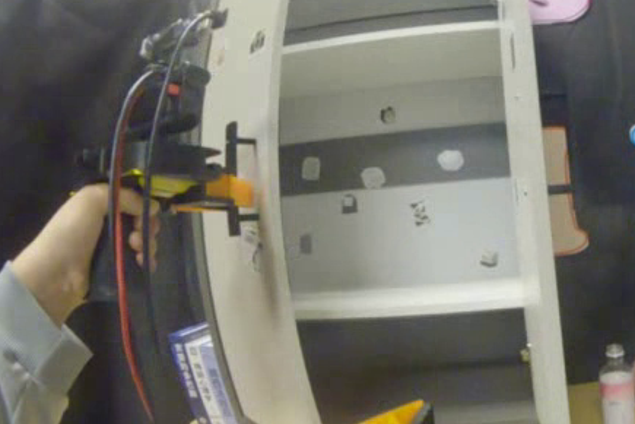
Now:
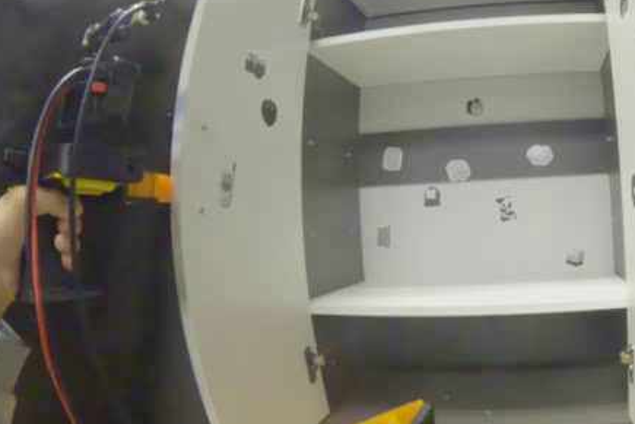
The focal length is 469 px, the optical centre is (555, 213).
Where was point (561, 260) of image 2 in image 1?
[476, 262]
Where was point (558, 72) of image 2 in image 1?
[464, 78]
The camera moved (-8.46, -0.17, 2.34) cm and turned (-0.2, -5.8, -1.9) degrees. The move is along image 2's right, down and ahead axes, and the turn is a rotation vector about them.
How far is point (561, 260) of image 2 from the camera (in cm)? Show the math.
Match in image 1: (476, 262)
Lens distortion: too large to triangulate
Estimated depth ≈ 93.7 cm
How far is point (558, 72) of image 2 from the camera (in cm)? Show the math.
Match in image 1: (464, 78)
Lens distortion: too large to triangulate
Estimated depth ≈ 91.3 cm
